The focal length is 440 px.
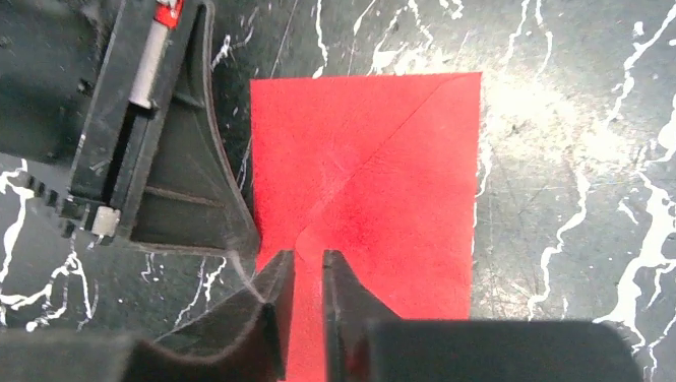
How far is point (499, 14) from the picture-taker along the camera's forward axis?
0.640 feet

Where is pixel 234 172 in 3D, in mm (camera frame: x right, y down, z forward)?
(-54, -10, 230)

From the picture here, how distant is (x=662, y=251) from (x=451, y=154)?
0.101 metres

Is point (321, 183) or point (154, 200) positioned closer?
point (154, 200)

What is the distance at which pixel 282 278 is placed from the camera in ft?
0.367

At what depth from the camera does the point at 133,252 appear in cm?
25.0

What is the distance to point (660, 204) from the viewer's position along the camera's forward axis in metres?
0.192

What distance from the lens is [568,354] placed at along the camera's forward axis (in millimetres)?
33

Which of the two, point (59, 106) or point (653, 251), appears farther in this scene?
point (653, 251)

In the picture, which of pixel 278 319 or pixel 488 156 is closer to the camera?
pixel 278 319

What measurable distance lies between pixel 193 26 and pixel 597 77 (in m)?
0.168

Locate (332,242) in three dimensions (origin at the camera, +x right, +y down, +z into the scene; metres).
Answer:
(-0.003, 0.026, 0.220)

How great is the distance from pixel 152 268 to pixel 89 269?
43 mm

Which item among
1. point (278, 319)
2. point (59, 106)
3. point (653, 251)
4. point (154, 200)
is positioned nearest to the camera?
point (278, 319)

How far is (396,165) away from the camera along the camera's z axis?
8.31 inches

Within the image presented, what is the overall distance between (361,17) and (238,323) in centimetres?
16.6

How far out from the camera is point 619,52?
0.616ft

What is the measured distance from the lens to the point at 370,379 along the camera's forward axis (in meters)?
0.035

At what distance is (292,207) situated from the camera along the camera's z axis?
8.82 inches

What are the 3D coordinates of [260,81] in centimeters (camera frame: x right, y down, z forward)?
(-3.8, -5.4, 21.9)

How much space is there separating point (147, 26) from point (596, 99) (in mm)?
180

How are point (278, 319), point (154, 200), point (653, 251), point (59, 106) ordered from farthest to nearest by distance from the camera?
point (653, 251) → point (154, 200) → point (59, 106) → point (278, 319)
